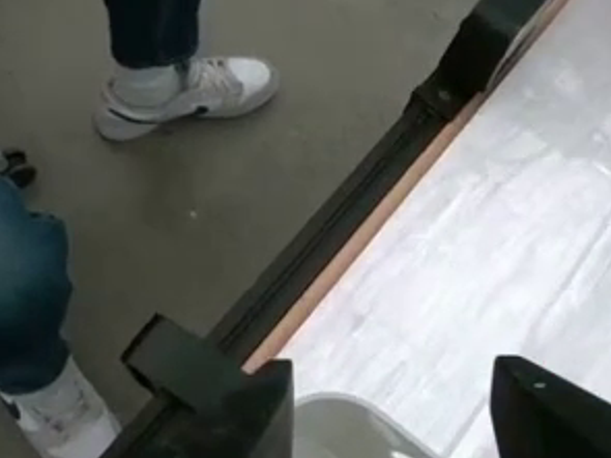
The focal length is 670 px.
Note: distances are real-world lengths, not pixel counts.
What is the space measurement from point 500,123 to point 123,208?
89.1cm

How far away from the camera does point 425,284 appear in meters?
0.307

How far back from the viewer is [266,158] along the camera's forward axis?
47.47 inches

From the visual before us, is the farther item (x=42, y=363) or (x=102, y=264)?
(x=102, y=264)

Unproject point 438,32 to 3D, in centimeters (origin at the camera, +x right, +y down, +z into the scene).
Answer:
(26.6, -39.2, 135.9)

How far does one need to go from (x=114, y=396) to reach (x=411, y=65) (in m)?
0.817

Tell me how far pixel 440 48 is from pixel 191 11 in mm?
562

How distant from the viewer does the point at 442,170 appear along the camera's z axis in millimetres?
326

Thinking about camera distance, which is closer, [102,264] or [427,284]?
[427,284]

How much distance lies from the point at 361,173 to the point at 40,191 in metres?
0.923

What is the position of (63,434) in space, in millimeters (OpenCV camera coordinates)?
(-346, 293, 950)

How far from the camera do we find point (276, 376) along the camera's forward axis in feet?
0.319

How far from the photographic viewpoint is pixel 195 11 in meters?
0.994

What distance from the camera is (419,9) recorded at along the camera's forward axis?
1.374 metres

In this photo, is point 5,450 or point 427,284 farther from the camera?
point 5,450

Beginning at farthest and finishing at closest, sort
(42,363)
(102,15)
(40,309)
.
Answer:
(102,15), (42,363), (40,309)

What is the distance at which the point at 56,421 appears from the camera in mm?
941

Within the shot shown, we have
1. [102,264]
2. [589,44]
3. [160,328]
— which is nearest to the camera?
[160,328]

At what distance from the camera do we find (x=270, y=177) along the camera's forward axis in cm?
119.4

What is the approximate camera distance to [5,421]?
100.0 centimetres

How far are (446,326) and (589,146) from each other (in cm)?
12.9

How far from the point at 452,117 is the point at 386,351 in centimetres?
12.6

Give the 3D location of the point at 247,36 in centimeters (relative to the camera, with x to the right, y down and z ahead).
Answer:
(-10.8, -36.2, 129.2)
